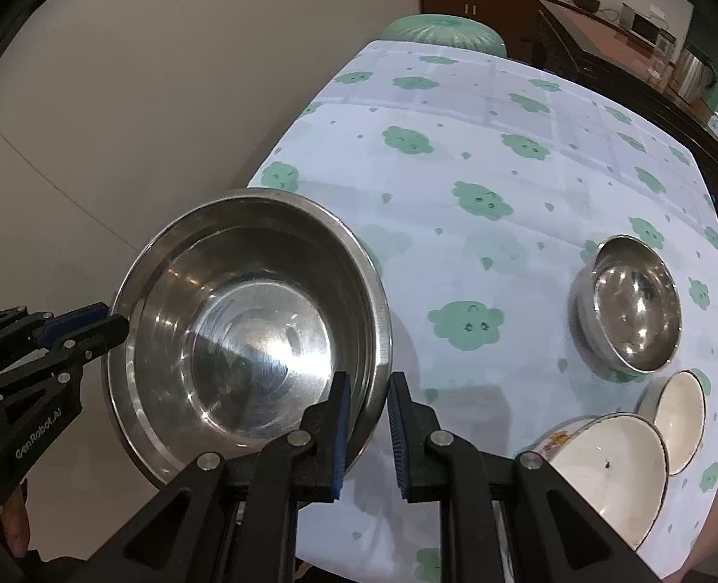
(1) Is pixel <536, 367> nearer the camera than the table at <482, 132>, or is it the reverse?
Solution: I'd say pixel <536, 367>.
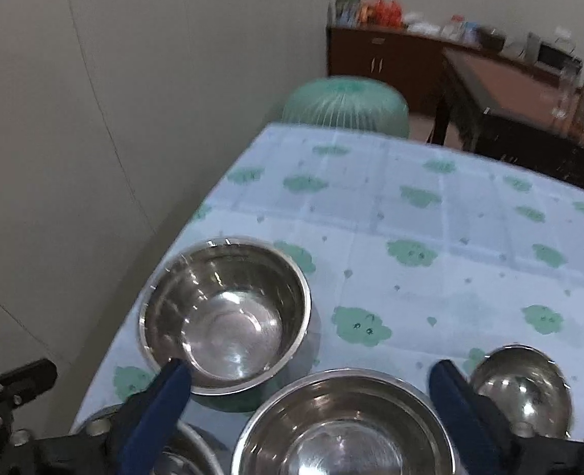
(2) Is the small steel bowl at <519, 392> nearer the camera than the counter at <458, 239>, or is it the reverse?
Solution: I'd say the small steel bowl.
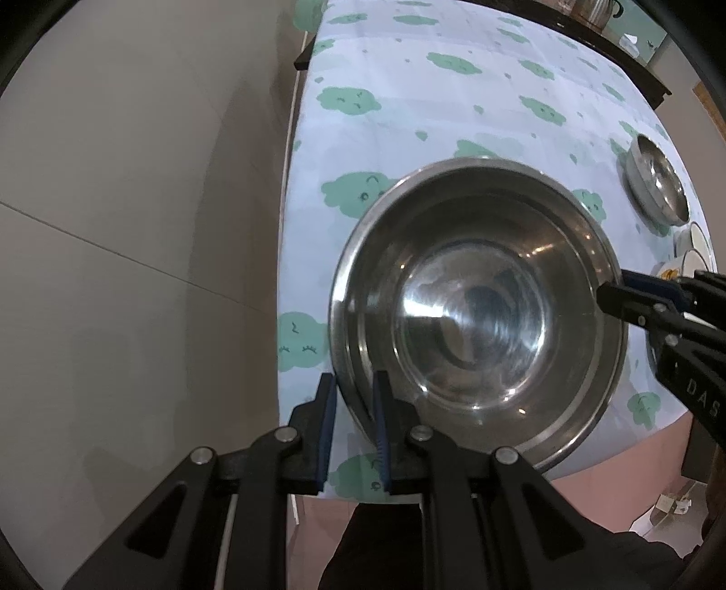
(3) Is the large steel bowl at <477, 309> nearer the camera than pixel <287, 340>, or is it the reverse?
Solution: I'd say the large steel bowl at <477, 309>.
